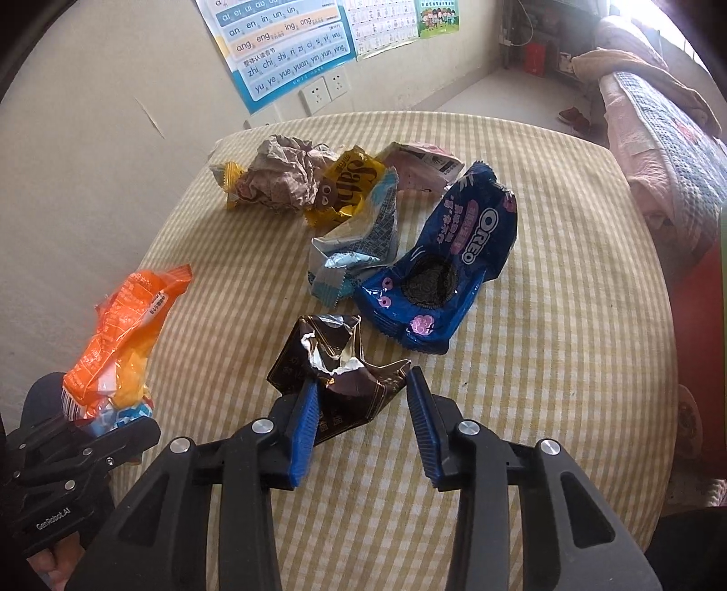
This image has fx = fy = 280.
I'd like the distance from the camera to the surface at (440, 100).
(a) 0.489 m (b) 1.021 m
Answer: (b)
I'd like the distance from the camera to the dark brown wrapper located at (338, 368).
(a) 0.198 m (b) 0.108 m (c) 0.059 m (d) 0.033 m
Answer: (b)
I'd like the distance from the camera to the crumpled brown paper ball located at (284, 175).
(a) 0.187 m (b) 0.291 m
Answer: (a)
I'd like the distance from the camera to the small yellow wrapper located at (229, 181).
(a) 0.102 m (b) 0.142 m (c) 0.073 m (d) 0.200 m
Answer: (d)
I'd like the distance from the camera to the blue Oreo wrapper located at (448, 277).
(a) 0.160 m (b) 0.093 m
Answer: (a)
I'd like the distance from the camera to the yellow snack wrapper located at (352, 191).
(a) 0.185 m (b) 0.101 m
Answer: (a)
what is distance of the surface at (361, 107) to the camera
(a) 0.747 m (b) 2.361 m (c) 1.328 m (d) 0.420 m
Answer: (a)
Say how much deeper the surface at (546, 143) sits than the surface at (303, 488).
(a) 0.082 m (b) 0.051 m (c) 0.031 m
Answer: (a)
